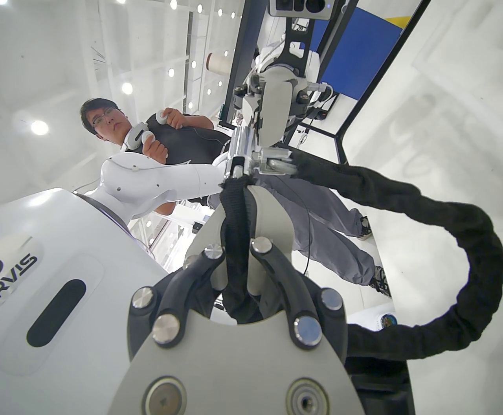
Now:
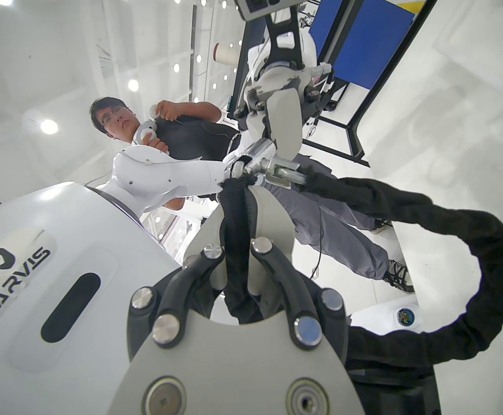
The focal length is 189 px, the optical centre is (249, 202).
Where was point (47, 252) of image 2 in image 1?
[34, 259]
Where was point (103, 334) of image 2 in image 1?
[88, 339]
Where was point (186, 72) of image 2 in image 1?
[181, 77]
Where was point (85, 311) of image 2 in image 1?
[70, 317]
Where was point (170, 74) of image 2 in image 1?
[165, 79]
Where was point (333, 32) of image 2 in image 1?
[323, 45]
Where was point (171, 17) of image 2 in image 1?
[167, 22]
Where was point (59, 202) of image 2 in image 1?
[48, 209]
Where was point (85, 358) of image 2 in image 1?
[70, 362]
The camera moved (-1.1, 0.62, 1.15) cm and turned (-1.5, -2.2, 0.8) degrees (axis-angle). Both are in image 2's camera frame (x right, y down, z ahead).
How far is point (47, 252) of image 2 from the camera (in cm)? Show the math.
Match in image 1: (34, 259)
Lens distortion: too large to triangulate
Estimated depth ≈ 17.2 cm
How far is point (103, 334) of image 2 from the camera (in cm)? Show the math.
Match in image 1: (88, 339)
Lens distortion: too large to triangulate
Estimated depth ≈ 18.8 cm
